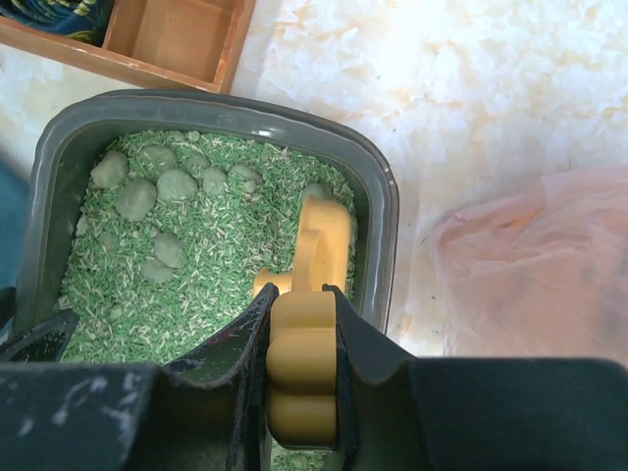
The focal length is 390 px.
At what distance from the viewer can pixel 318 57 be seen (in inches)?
13.90

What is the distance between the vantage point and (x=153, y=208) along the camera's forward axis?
301 mm

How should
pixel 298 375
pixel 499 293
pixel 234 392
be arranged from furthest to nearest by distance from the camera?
pixel 499 293 > pixel 298 375 > pixel 234 392

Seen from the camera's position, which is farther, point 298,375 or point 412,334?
point 412,334

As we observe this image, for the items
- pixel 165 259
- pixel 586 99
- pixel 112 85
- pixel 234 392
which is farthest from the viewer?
pixel 586 99

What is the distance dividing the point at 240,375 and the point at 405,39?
0.379 m

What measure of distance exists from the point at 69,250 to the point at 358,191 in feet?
0.784

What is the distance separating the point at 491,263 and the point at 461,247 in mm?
45

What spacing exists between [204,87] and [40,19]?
0.396 ft

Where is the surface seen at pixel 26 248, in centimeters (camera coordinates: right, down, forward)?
(-17.6, 0.6, 23.2)

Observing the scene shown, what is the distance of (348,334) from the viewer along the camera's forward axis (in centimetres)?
9.4

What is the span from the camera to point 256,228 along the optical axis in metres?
0.313

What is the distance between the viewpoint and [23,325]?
255 millimetres

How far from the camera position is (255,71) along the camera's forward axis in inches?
13.58

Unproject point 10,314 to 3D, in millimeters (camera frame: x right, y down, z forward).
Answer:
(-198, 49, 247)

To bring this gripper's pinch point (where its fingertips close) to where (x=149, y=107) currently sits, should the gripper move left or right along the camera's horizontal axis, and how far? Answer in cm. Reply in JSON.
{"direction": "left", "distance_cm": 9.2}

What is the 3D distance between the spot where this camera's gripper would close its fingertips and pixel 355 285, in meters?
0.183

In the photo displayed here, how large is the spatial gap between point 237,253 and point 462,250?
0.594 feet

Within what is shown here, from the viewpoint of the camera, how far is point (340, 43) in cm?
35.6

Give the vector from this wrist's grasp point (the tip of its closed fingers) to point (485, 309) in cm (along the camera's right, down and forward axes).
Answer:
(11.3, 2.5, 9.4)

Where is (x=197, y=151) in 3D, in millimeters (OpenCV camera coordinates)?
(-97, -73, 320)

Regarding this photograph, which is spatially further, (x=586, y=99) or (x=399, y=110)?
(x=586, y=99)

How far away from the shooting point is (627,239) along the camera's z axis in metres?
0.206

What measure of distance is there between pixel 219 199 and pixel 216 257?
0.046m

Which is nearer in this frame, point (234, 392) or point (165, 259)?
point (234, 392)

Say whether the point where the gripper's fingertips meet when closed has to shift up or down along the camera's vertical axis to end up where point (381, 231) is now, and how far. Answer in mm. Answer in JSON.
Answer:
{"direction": "up", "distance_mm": 25}

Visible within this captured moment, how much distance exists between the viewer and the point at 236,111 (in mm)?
230
